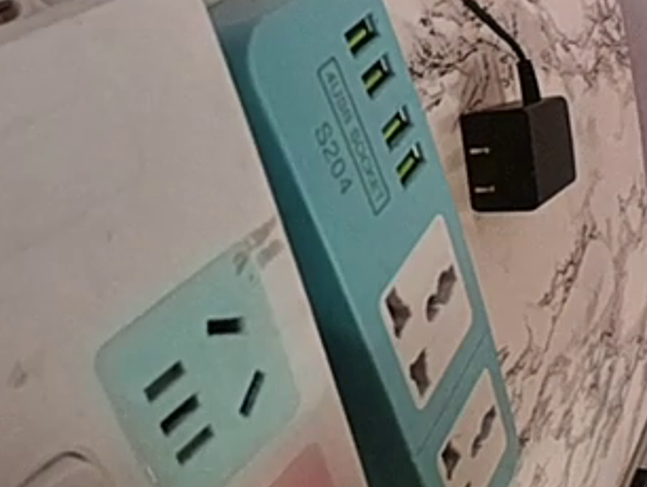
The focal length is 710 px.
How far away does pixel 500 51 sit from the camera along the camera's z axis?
27.8 cm

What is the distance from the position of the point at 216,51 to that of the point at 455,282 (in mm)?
91

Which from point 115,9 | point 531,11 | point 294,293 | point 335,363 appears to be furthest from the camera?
point 531,11

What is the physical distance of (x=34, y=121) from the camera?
0.084 metres

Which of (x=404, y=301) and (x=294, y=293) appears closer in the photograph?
(x=294, y=293)

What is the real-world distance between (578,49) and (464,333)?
0.830 ft

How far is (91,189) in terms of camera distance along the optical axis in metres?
0.091

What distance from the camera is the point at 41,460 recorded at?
84 millimetres

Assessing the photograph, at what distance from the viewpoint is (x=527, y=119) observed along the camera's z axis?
232 millimetres

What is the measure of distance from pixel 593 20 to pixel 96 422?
400mm

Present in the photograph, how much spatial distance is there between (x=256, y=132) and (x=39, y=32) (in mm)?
46

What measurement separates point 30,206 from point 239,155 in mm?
39

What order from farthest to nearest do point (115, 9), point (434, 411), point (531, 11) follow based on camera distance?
point (531, 11)
point (434, 411)
point (115, 9)

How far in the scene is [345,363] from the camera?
14.7 centimetres

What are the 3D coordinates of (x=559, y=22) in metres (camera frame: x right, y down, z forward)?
(0.125, -0.112, 0.346)

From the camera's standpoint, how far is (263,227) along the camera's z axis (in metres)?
0.118

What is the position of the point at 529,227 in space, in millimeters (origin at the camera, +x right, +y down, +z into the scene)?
(89, -6, 300)

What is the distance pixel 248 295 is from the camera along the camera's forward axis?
115 mm

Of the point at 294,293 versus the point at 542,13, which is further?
the point at 542,13

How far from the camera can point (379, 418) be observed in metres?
0.154

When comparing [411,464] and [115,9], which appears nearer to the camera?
[115,9]

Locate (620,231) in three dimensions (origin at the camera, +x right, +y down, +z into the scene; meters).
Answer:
(0.192, -0.007, 0.436)

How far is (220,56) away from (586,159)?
309 mm
